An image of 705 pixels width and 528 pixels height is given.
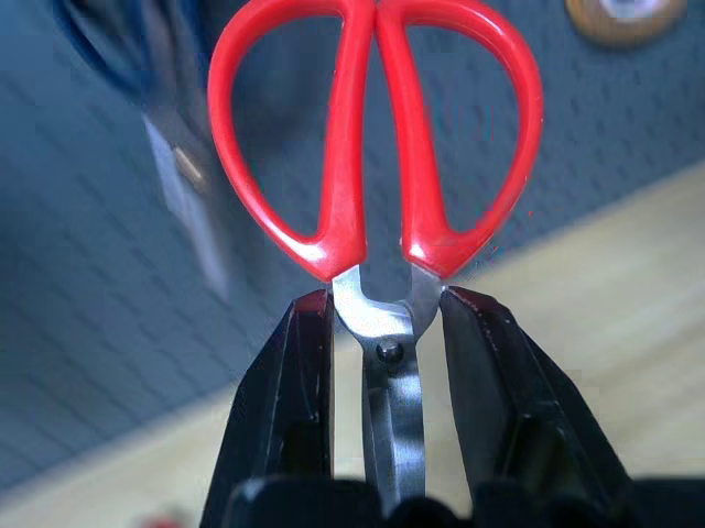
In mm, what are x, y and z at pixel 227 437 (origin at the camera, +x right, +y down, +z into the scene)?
(-19, 27, 68)

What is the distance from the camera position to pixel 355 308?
102 mm

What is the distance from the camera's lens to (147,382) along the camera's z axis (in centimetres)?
29.3

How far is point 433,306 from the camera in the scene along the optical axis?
4.05 inches

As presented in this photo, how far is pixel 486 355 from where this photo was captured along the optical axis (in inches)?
3.07

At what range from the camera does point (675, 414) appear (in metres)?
0.23

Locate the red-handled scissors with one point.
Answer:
(375, 144)

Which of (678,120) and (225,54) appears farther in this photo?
(678,120)

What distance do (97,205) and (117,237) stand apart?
0.02 m

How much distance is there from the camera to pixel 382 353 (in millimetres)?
100

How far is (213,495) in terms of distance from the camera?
6.4cm

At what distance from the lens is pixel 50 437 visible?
29.6cm

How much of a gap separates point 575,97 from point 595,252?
0.11m

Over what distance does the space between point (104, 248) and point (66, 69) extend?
89mm

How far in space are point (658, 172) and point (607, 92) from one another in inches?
3.94

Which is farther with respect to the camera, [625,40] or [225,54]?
[625,40]

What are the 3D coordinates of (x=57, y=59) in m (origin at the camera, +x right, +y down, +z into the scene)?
(-0.122, -0.086, 0.179)

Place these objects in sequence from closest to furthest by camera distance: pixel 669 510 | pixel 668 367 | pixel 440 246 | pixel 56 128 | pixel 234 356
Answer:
1. pixel 669 510
2. pixel 440 246
3. pixel 56 128
4. pixel 668 367
5. pixel 234 356
